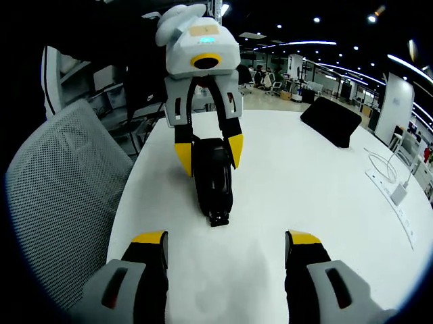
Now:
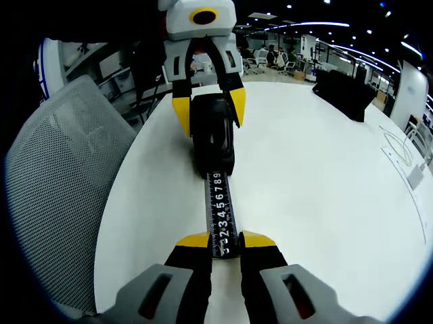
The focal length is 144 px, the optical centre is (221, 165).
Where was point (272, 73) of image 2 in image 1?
[259, 93]
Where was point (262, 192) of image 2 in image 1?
[257, 222]
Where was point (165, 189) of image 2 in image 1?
[169, 221]
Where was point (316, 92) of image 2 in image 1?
[304, 119]
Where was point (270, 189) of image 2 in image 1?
[264, 220]
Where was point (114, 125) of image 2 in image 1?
[111, 151]
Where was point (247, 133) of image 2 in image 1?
[241, 167]
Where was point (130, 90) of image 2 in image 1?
[121, 107]
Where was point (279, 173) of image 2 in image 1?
[271, 204]
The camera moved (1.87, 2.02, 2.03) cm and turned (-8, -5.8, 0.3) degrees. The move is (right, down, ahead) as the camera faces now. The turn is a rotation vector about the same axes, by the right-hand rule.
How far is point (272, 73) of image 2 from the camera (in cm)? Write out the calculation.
Same point in image 1: (259, 93)
Lens distortion: too large to triangulate
Depth ≈ 376.7 cm
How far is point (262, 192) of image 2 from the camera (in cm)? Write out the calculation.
Same point in image 1: (257, 222)
Lens distortion: too large to triangulate
Depth ≈ 15.5 cm
